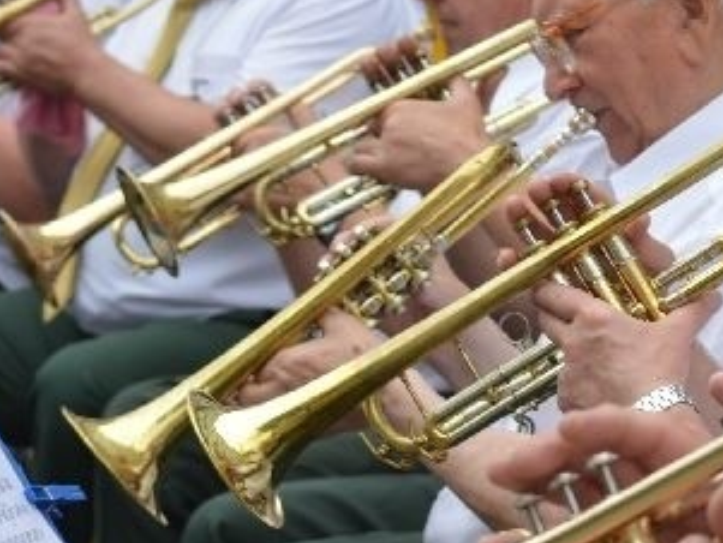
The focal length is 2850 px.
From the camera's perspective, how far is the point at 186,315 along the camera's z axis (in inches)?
199

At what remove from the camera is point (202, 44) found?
5.35 meters

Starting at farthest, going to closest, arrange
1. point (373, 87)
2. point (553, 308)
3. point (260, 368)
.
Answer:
1. point (373, 87)
2. point (260, 368)
3. point (553, 308)

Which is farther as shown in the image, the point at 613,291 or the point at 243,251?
the point at 243,251

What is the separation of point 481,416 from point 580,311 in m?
0.39

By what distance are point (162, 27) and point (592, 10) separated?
2055mm

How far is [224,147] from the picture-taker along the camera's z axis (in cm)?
448

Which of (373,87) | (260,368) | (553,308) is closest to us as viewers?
(553,308)

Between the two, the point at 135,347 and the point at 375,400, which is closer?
the point at 375,400

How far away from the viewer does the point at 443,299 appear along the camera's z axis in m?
3.71

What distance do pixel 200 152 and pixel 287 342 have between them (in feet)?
3.01

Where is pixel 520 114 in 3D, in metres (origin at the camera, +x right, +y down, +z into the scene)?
(0.23, -0.23, 4.16)

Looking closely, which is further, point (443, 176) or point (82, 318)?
point (82, 318)

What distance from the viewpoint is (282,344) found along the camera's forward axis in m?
3.60

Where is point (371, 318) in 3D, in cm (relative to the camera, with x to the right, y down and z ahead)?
(1, 6, 365)

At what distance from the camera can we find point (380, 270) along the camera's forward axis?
362cm

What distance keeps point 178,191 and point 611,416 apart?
97.0 inches

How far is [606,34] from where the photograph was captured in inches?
139

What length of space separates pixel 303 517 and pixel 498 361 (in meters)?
0.60

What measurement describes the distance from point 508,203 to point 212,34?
2118 mm

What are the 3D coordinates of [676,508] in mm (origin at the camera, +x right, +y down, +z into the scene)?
(211, 159, 1906)

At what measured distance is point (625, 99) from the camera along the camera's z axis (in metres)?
3.54

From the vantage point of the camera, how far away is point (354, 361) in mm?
3194
